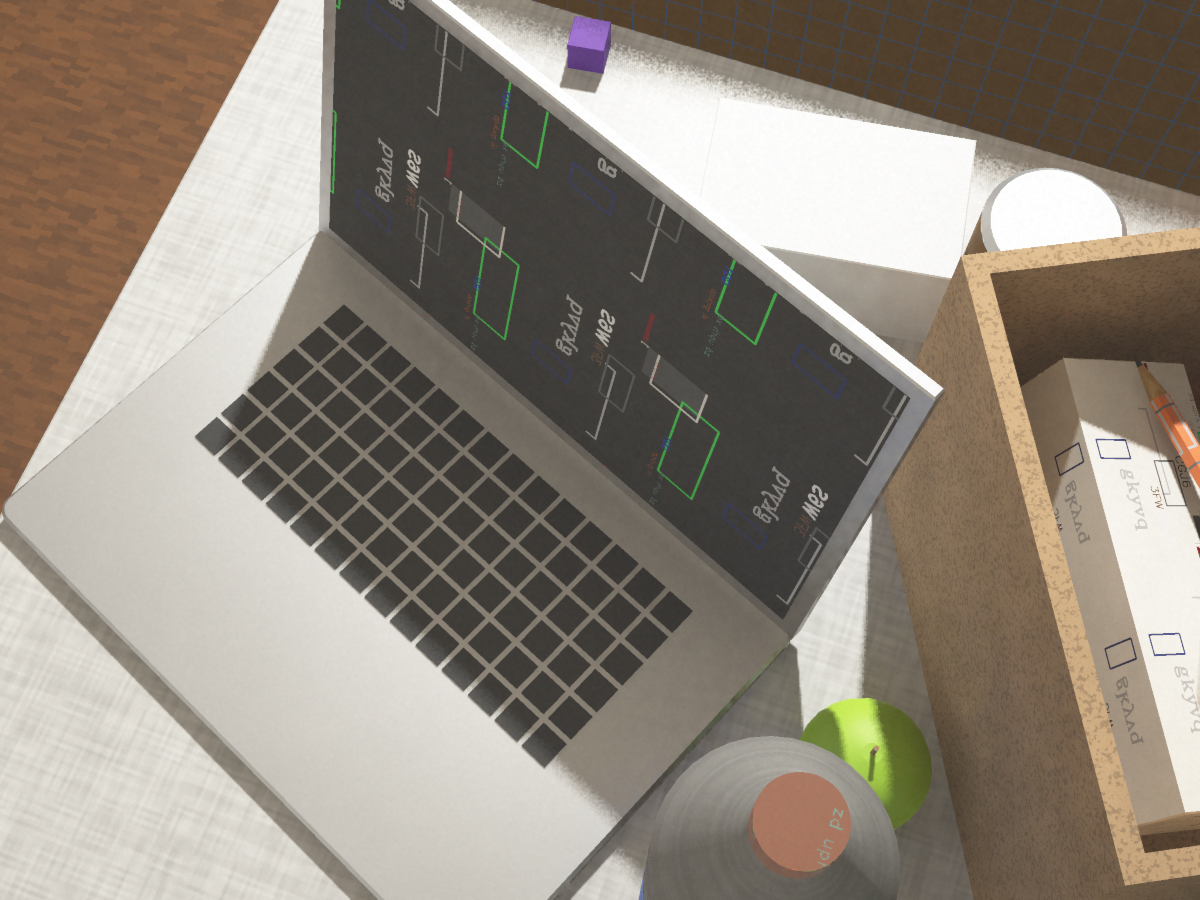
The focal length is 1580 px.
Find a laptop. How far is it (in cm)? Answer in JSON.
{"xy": [480, 475], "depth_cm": 84.7}
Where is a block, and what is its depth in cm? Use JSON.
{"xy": [589, 44], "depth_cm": 94.6}
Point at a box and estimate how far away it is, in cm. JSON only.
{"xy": [1131, 565], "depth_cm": 67.0}
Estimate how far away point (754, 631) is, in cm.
81.4
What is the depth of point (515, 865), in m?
0.768
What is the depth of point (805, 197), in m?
0.844
